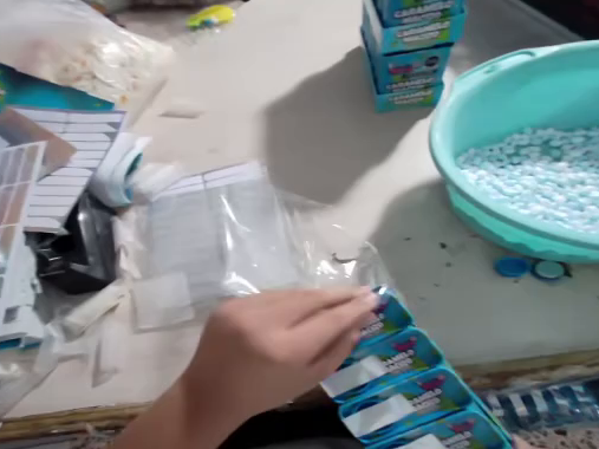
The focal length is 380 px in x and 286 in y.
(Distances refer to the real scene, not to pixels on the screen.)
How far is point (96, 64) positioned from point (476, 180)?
0.538 m

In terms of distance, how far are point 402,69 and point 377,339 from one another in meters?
0.442

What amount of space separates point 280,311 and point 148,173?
1.391ft

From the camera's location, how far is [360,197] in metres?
0.478

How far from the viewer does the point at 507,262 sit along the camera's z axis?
0.392m

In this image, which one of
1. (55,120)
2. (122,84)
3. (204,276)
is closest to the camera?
(204,276)

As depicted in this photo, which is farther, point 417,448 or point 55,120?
point 55,120

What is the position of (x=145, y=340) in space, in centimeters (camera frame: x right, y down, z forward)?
(-17.0, 17.0, 38.4)

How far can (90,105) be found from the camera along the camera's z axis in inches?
21.20

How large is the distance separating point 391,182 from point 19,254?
1.465 feet

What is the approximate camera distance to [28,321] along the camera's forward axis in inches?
14.46

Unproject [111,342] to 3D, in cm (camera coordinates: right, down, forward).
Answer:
(-20.9, 17.3, 38.3)

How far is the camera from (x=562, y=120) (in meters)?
0.494

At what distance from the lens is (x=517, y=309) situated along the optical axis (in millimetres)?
364

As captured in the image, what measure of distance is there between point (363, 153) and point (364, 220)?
0.135 metres

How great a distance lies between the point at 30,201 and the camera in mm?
433

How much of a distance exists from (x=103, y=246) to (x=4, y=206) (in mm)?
130

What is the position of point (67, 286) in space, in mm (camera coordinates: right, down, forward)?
(-272, 96, 416)

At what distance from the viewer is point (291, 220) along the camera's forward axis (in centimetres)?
46.4

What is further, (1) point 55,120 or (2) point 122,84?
(2) point 122,84

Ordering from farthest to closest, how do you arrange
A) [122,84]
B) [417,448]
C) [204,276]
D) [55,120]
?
[122,84]
[55,120]
[204,276]
[417,448]

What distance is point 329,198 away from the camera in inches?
18.88
